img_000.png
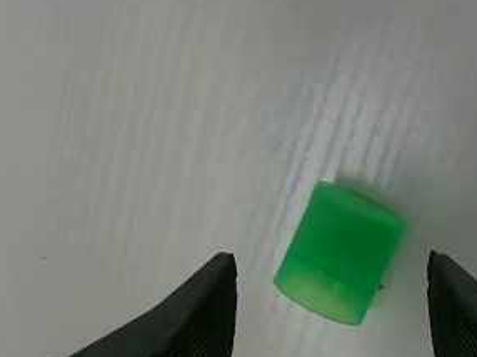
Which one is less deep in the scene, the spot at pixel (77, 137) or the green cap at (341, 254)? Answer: green cap at (341, 254)
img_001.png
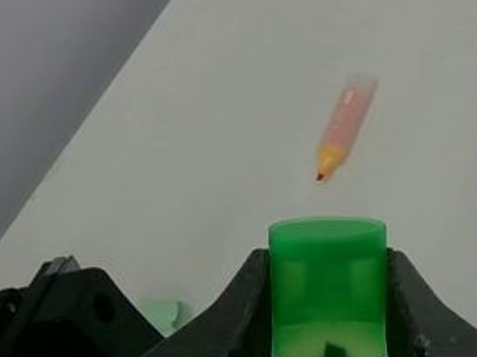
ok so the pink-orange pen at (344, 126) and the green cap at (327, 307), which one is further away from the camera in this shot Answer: pink-orange pen
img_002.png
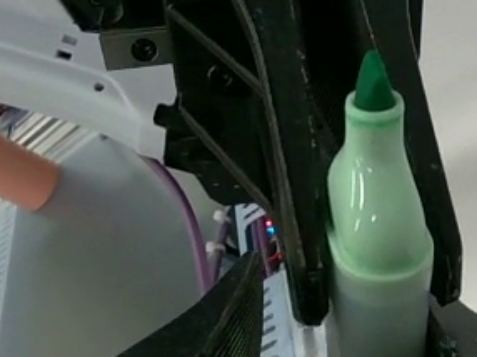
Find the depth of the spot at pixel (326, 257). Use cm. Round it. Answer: 9
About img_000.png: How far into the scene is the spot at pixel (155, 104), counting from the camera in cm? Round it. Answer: 20
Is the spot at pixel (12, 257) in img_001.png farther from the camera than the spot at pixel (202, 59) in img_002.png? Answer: Yep.
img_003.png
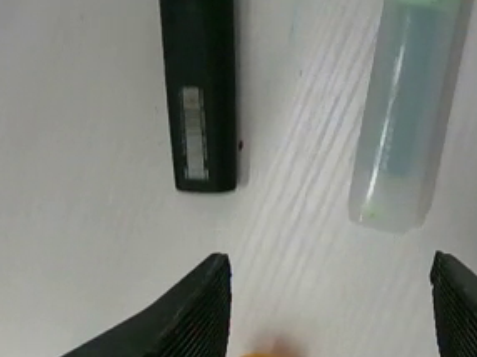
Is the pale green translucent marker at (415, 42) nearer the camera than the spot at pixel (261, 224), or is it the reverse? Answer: pale green translucent marker at (415, 42)
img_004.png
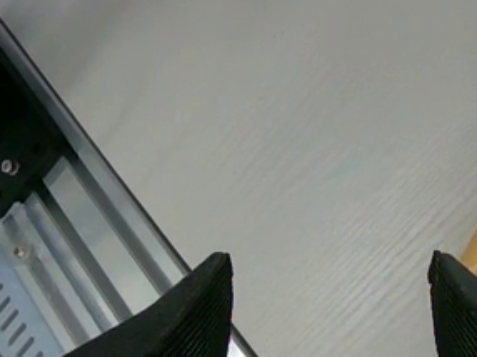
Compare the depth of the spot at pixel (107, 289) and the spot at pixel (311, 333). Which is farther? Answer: spot at pixel (107, 289)
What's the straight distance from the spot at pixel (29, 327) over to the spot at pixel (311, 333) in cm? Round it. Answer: 19
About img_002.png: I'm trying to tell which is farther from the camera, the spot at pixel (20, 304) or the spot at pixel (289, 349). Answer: spot at pixel (20, 304)
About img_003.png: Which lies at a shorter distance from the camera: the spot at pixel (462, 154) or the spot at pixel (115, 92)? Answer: spot at pixel (462, 154)
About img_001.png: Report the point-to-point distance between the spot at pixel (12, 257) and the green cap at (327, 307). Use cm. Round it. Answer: 57
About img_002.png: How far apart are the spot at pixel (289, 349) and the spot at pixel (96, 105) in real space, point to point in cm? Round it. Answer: 20
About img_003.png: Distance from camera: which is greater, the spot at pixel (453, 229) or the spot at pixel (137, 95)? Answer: spot at pixel (137, 95)
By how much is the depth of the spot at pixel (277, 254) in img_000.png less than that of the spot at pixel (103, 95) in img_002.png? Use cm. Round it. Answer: 20
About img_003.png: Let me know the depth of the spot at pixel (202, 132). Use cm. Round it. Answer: 23
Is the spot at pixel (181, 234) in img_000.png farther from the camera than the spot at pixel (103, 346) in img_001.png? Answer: Yep.
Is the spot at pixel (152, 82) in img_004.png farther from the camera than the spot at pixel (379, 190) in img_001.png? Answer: Nope.
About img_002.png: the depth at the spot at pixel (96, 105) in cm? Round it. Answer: 39
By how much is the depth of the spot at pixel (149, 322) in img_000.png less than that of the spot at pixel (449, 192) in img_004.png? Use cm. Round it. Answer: 19
